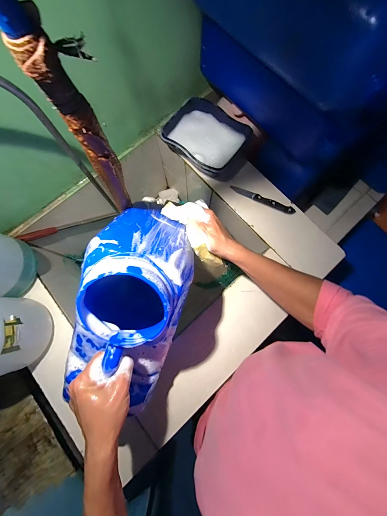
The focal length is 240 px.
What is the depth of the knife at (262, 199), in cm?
63.9
